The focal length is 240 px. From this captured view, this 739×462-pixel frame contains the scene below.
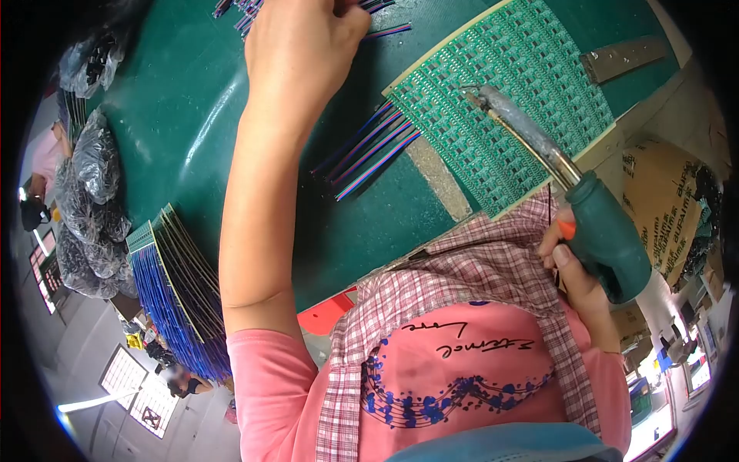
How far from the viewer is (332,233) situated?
0.269m

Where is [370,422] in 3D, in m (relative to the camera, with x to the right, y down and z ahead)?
(-0.005, 0.148, 0.142)

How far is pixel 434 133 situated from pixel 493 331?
181 millimetres

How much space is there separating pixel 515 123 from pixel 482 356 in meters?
0.173

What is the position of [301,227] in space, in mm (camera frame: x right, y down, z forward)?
(-89, -9, 269)

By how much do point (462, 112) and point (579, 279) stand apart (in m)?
0.172

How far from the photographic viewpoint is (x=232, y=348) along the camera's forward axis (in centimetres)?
18.2

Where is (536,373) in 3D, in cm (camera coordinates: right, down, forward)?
(12.1, 10.6, 12.6)

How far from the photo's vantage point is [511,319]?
17.6cm

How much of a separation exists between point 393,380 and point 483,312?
9.9 centimetres

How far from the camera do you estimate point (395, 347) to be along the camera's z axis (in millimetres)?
194

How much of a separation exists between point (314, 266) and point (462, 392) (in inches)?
9.01

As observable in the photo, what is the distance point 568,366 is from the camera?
0.394ft

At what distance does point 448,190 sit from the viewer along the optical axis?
219 millimetres

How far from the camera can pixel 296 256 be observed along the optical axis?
29.5cm

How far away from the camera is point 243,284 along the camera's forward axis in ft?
0.616

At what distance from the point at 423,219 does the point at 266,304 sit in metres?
0.186

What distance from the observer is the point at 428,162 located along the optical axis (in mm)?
208
